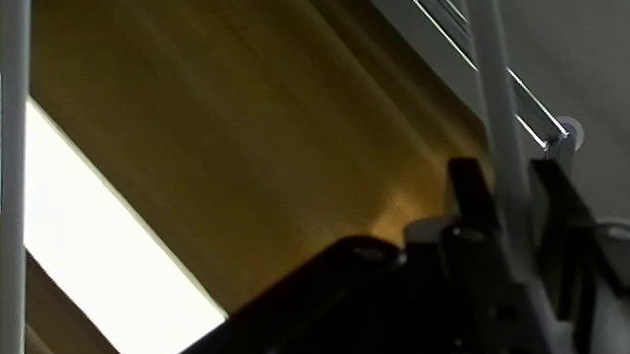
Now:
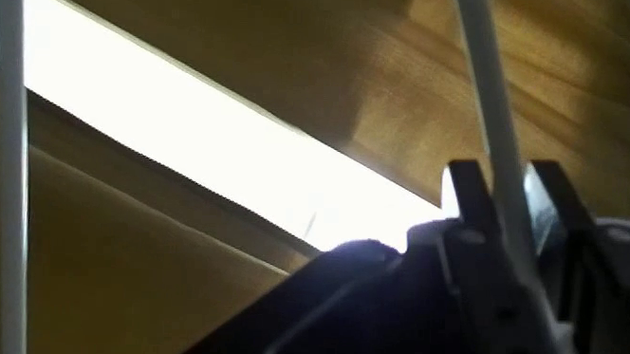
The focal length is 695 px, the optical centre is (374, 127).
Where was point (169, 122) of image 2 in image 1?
[101, 267]
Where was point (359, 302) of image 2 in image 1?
on the gripper
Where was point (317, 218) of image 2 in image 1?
out of view
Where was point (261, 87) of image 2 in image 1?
[202, 260]
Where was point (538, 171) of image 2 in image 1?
on the gripper
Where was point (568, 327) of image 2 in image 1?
on the gripper
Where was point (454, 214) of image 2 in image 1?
on the gripper
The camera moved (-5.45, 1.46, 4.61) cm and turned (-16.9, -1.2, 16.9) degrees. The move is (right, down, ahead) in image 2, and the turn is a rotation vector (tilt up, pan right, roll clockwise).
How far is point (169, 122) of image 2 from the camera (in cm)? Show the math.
Match in image 1: (101, 267)
Lens distortion: small
With the camera's turn undone = (101, 267) rotated by (16.9, 1.2, -16.9) degrees = (146, 131)
Parallax in x = 146 − 169 = -23 px
Pixels from centre = 146 − 374 = -228 px
Depth = (focal length × move right − pixels from centre × move ahead) ÷ parallax = (695 × (-5.45) − (-228) × 4.61) ÷ (-23) = (-3787.75 − (-1051.08)) ÷ (-23) = -2736.67 ÷ (-23) = 119.0 cm
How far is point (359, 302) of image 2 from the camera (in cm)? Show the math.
Match in image 1: it moves with the camera, so can't triangulate
Depth ≈ 10.9 cm
